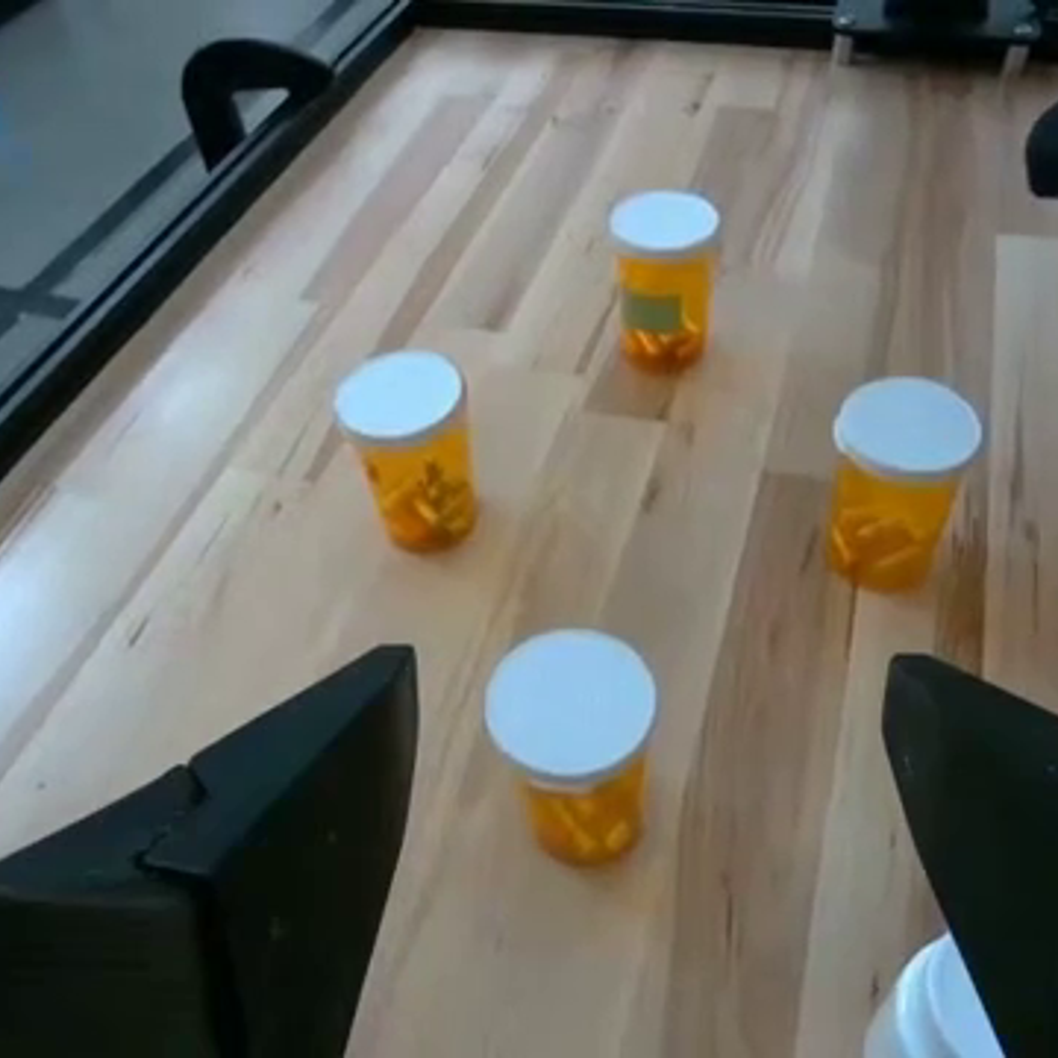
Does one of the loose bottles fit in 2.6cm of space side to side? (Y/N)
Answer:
N
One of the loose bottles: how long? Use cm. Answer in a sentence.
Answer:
Judging from the image, one of the loose bottles is about 7.5cm long.
